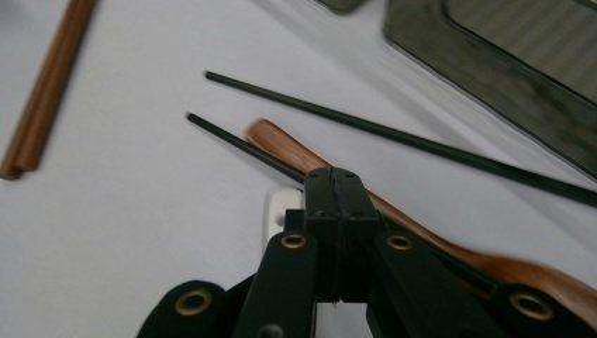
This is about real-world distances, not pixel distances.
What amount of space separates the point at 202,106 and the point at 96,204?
74 millimetres

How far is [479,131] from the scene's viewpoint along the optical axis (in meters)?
0.152

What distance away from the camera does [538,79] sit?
0.128 m

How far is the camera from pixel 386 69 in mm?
174

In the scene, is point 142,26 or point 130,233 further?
point 142,26

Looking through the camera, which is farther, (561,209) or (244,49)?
(244,49)

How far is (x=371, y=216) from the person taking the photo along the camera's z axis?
0.235 ft

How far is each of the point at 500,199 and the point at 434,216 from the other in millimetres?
31

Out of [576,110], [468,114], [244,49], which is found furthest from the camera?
[244,49]

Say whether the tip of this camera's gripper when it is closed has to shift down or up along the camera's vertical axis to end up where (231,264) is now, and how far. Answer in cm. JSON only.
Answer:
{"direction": "down", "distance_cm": 3.5}

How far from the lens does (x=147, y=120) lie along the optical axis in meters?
0.172

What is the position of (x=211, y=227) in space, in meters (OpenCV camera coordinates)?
(-0.040, 0.027, 0.141)

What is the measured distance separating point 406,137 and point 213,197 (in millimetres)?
99

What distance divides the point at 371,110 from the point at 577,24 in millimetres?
136

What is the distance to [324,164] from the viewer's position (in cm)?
14.9

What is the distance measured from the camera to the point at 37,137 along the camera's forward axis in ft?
0.547

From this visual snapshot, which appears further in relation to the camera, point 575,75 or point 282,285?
point 575,75

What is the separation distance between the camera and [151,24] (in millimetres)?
210

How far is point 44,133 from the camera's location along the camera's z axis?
0.559ft

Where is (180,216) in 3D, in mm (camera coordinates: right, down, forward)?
(-55, 22, 145)

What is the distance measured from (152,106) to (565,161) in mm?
214

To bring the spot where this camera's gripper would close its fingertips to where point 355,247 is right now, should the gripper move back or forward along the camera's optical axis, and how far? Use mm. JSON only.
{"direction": "back", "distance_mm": 41}

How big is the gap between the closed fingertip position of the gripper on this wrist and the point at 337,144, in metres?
0.048

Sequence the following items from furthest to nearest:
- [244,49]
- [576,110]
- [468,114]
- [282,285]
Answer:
[244,49], [468,114], [576,110], [282,285]

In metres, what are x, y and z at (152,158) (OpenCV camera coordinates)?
(-0.076, -0.006, 0.161)

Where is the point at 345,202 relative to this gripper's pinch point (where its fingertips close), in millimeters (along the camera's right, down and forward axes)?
(3, 2, -35)

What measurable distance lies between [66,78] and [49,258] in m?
0.115
